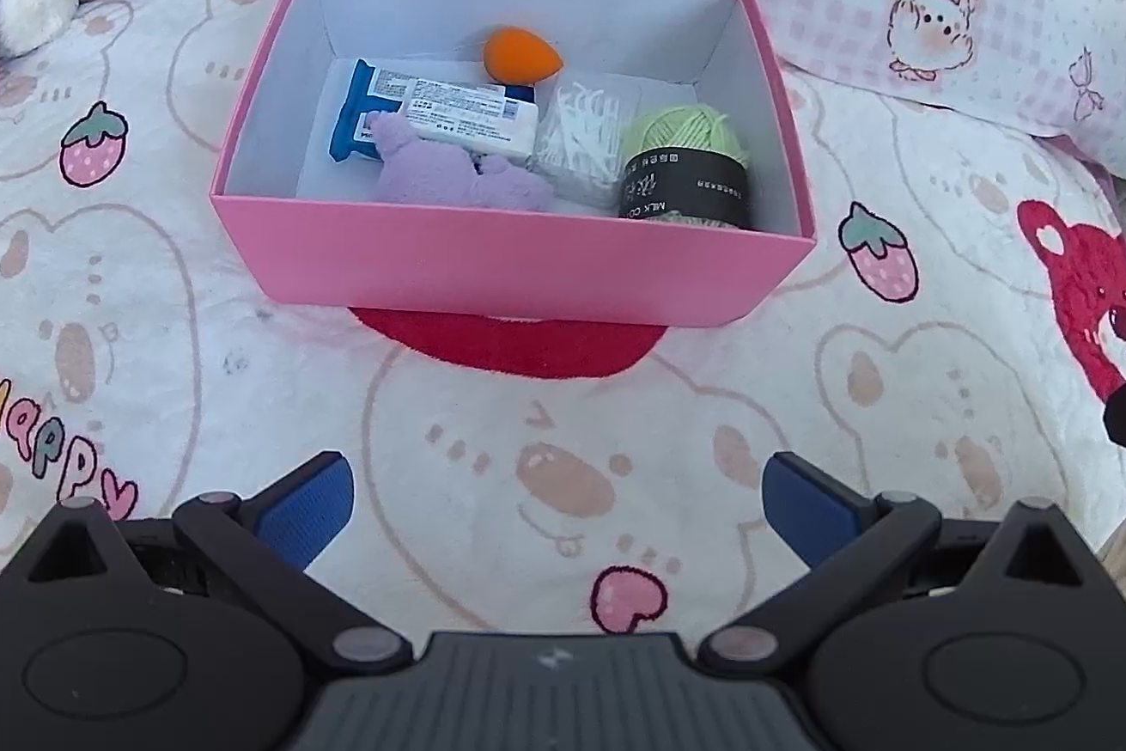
Measured in real life, the narrower of the box at (414, 5) and the orange ball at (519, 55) is the orange ball.
In camera directions, the box at (414, 5) must be moved to the orange ball at (519, 55) by 6.9 cm to the right, 3.4 cm down and 1.3 cm forward.
